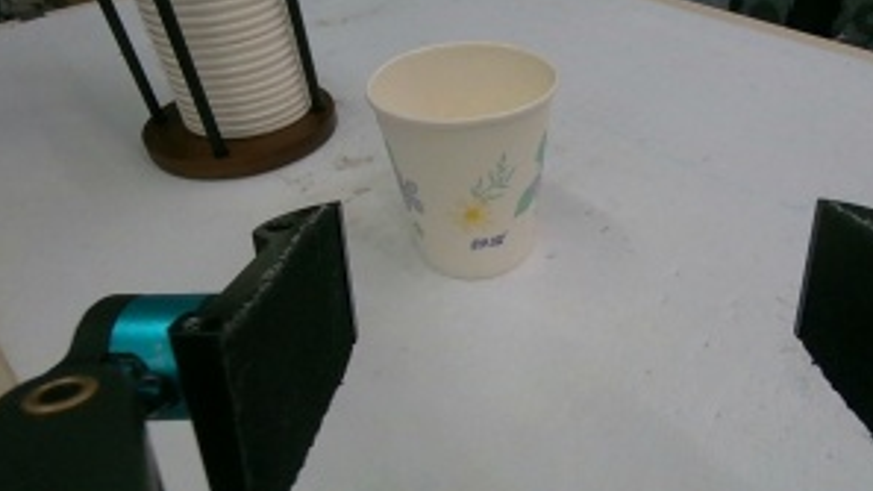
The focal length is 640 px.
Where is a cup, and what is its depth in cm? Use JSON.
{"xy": [460, 95], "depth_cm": 27.3}
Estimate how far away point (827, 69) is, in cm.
43.7
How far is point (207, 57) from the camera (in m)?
0.324
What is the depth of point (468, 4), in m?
0.543
